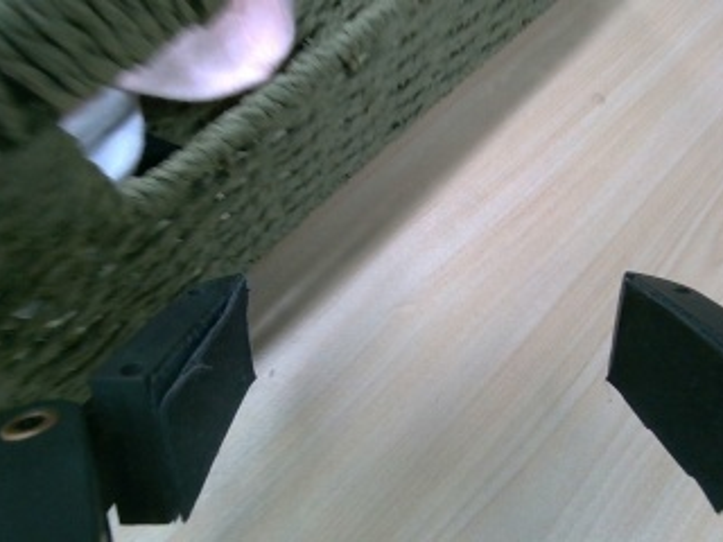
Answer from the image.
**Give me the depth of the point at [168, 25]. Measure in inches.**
about 2.7 in

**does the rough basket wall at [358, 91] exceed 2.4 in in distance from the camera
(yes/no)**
yes

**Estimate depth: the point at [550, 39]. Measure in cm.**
about 20.8 cm

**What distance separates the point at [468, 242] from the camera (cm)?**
about 18.0 cm

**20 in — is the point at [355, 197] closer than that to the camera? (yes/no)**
yes

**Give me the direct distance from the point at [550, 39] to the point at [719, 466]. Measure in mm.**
about 192 mm

